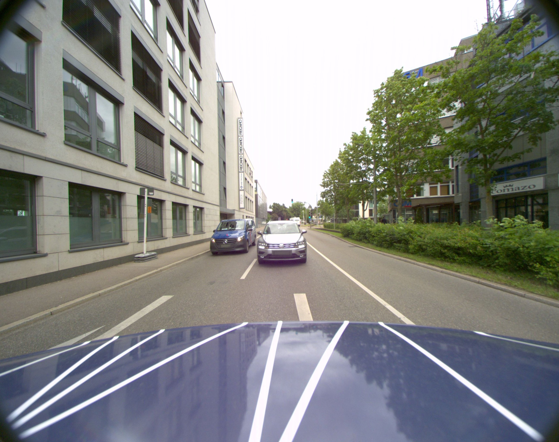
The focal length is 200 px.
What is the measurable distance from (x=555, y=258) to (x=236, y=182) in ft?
87.7

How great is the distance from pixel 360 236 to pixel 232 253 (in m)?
9.20

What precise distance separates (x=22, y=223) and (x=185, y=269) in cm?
428

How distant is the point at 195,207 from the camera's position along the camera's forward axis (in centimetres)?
1439

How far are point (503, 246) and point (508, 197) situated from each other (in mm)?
14893

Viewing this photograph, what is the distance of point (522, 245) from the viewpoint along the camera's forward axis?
485cm

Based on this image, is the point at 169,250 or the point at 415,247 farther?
the point at 169,250

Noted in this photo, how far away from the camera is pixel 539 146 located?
11.6m

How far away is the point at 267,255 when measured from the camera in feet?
21.7

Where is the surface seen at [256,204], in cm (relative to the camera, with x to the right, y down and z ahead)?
(-673, -511, 5438)

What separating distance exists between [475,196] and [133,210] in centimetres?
2492

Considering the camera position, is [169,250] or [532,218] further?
[532,218]

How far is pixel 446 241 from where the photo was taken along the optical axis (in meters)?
6.67

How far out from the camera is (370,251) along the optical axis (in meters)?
11.0

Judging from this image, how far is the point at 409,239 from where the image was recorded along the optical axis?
840 cm

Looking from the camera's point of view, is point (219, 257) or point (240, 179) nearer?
point (219, 257)

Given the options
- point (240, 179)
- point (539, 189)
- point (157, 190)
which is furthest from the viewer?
point (240, 179)

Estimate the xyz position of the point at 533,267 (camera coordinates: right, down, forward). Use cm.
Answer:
(555, 96, 430)

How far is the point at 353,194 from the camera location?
28.7m

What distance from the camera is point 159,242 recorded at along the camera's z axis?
9.86m

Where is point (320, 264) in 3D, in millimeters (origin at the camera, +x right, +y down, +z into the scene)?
(1556, 1629, 7688)

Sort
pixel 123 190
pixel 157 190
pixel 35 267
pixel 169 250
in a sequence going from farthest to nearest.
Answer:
pixel 169 250, pixel 157 190, pixel 123 190, pixel 35 267

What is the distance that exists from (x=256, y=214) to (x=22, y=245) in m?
49.7
